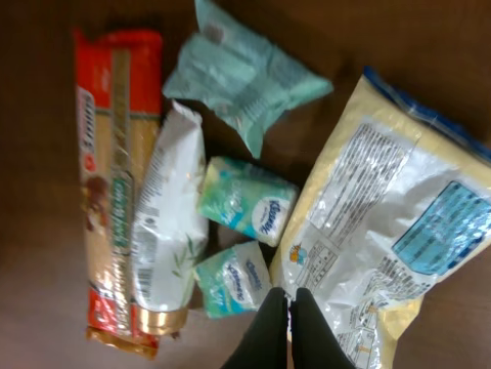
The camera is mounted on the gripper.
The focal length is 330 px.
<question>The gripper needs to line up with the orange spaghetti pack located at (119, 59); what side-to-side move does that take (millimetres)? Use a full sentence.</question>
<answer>The lateral move that lines the hand up with the orange spaghetti pack located at (119, 59) is 143 millimetres to the left.</answer>
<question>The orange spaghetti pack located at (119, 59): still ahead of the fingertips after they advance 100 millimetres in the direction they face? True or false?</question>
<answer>true</answer>
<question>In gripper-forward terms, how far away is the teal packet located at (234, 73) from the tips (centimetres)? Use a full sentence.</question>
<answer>Measured along the approach axis, the fingertips are short of the teal packet located at (234, 73) by 18.6 centimetres.</answer>
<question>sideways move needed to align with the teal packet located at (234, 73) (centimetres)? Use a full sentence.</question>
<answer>The lateral move that lines the hand up with the teal packet located at (234, 73) is 4.1 centimetres to the left.</answer>
